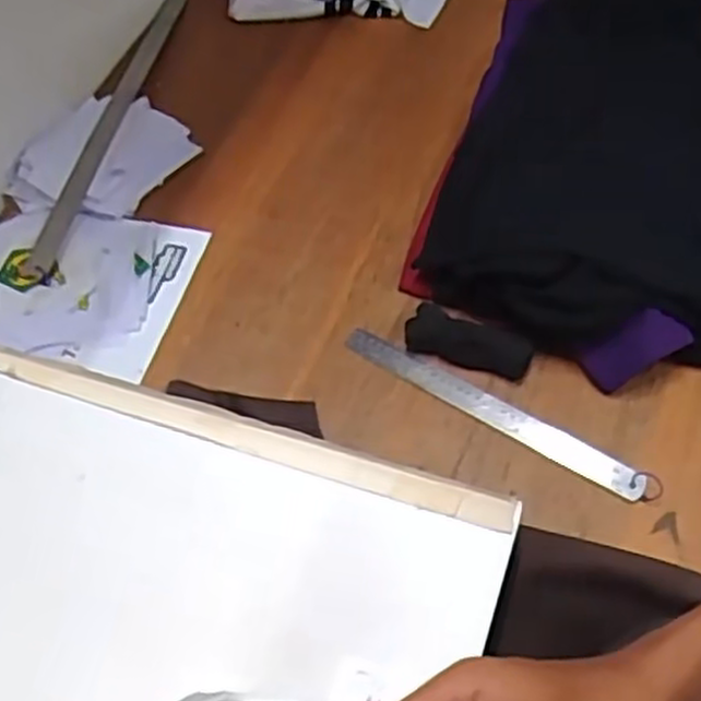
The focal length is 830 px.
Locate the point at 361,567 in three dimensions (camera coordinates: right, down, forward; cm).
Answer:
(0.9, 14.6, 55.9)

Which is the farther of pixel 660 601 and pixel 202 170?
pixel 202 170

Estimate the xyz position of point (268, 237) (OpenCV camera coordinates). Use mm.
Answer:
(-89, -126, 949)

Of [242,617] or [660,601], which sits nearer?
[242,617]

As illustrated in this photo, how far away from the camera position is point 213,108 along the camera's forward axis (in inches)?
40.74

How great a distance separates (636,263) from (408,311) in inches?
9.15

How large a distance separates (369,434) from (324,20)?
610 millimetres

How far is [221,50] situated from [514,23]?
15.22 inches

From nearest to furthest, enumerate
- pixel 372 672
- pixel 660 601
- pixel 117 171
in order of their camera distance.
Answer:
pixel 372 672
pixel 660 601
pixel 117 171

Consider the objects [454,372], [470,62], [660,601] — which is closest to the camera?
[660,601]

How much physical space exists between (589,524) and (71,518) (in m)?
0.427

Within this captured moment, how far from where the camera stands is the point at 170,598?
55.9 centimetres

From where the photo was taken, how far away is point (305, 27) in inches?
44.02

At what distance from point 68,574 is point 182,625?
0.087 metres

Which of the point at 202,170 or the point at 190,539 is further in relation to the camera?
the point at 202,170

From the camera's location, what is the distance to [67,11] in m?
1.414

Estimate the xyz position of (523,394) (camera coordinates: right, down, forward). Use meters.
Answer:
(0.171, 0.044, 0.800)

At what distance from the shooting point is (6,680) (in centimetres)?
54.1

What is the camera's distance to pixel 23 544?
0.587 metres

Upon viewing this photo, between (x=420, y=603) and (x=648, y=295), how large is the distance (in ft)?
1.300

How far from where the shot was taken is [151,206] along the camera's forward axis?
3.170 feet

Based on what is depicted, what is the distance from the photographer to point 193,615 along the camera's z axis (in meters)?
0.551

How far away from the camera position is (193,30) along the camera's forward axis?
1142mm
